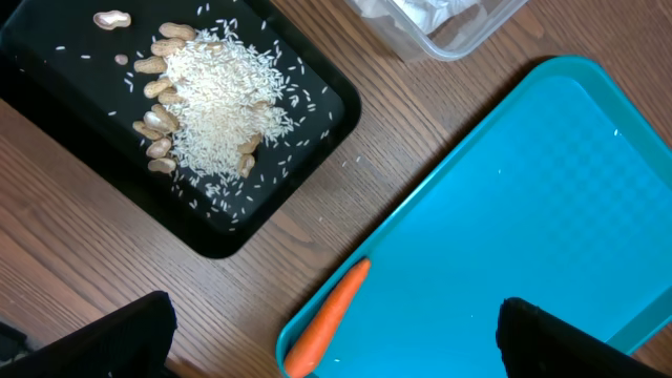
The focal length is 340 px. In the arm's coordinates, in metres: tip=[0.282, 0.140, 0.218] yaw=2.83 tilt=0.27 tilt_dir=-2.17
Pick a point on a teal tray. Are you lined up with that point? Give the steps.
Teal tray: at (532, 222)
Going straight down, the gripper lands at: (317, 178)
Offset right in the image ≈ 0.215 m
Offset up in the image ≈ -0.043 m
Image right, in the arm's axes = (cos(yaw), sin(yaw)) = (cos(2.83), sin(2.83)) = (-0.952, 0.307)
Image up, in the arm's axes = (-sin(yaw), cos(yaw)) = (-0.307, -0.952)
Move = offset right * image right + offset up * image up = 0.215 * (-0.952, 0.307) + (-0.043) * (-0.307, -0.952) = (-0.191, 0.107) m
Goal = tip + move = (0.282, 0.140) + (-0.191, 0.107) = (0.091, 0.247) m
Length of the move = sqrt((-0.191)^2 + 0.107^2) = 0.219 m
Lined up (within 0.02 m)? 0.219 >= 0.02, so no
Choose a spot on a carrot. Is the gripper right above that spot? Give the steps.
Carrot: at (301, 360)
Going straight down, the gripper lands at: (317, 178)
Offset right in the image ≈ -0.016 m
Offset up in the image ≈ -0.170 m
Image right, in the arm's axes = (cos(yaw), sin(yaw)) = (cos(2.83), sin(2.83)) = (-0.952, 0.307)
Image up, in the arm's axes = (-sin(yaw), cos(yaw)) = (-0.307, -0.952)
Move = offset right * image right + offset up * image up = -0.016 * (-0.952, 0.307) + (-0.170) * (-0.307, -0.952) = (0.067, 0.157) m
Goal = tip + move = (0.282, 0.140) + (0.067, 0.157) = (0.349, 0.297) m
Length of the move = sqrt(0.067^2 + 0.157^2) = 0.171 m
Lined up (within 0.02 m)? 0.171 >= 0.02, so no
